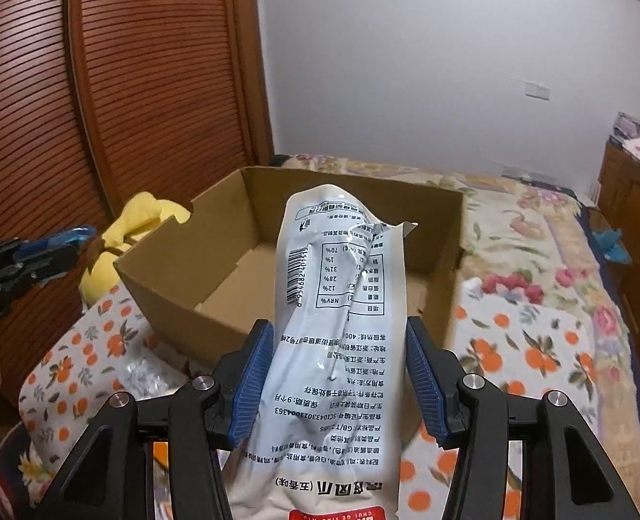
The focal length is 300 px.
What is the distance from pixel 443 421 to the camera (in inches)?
2.58

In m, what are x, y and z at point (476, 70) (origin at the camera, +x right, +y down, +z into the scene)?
(0.943, -1.155, 1.375)

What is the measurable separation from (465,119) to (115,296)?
6.552 feet

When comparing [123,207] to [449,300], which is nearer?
[449,300]

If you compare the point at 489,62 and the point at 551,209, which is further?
the point at 489,62

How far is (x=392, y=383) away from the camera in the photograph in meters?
0.101

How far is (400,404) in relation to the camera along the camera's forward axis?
10.0cm

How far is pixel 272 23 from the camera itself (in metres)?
1.660

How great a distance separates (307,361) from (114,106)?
3.071 feet

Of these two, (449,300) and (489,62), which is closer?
(449,300)

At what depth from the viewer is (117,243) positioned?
60.1cm

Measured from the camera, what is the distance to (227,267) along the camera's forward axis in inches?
16.07

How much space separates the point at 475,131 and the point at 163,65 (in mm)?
1786

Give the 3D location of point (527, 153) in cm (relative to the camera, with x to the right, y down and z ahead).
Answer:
(136.5, -69.8, 153.4)

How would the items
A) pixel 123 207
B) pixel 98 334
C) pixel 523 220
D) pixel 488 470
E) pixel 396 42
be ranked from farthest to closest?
pixel 396 42, pixel 523 220, pixel 123 207, pixel 98 334, pixel 488 470

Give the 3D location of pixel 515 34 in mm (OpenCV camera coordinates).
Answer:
(1140, -1336, 1095)

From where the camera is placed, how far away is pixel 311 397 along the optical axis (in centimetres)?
9.7

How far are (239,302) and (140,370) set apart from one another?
0.154 meters

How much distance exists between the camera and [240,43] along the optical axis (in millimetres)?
979

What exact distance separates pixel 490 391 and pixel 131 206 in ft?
2.654

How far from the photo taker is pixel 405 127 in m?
1.821

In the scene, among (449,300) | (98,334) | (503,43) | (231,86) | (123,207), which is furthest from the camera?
(503,43)

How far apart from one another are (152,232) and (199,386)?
0.881 feet
